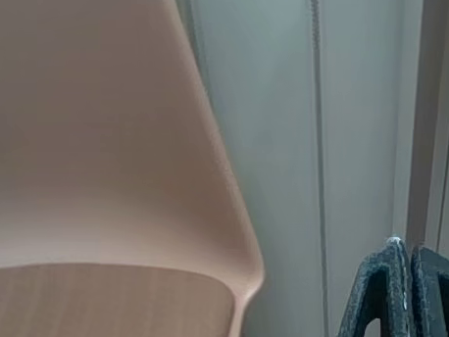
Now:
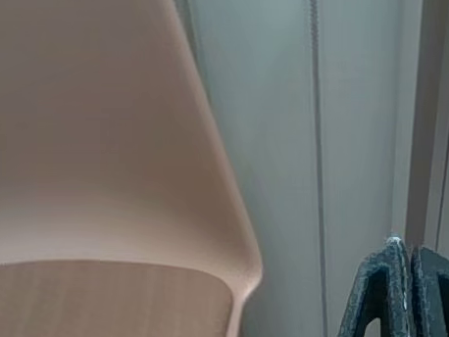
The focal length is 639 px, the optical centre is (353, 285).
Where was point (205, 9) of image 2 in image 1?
[207, 14]
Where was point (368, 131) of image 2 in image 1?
[368, 136]
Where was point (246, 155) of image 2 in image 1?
[248, 159]
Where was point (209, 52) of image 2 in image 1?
[211, 57]
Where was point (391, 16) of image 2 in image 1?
[392, 21]
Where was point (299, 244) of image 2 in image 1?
[300, 248]
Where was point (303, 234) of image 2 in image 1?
[304, 238]
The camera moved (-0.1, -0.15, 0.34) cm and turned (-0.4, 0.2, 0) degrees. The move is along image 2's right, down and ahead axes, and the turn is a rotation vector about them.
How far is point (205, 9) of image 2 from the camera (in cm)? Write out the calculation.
Same point in image 1: (207, 14)
Lens distortion: small
Without the rotation = (207, 14) rotated by (0.4, -0.2, 0) degrees = (204, 8)
Disparity in x = 204 − 205 = -1 px, too small to triangulate
Depth by eye ≈ 60.3 cm
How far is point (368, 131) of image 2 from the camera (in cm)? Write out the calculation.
Same point in image 1: (368, 136)
Lens distortion: small
Without the rotation = (368, 136) rotated by (0.4, -0.2, 0) degrees = (366, 131)
Disparity in x = 366 − 368 = -2 px, too small to triangulate
Depth by eye ≈ 70.7 cm
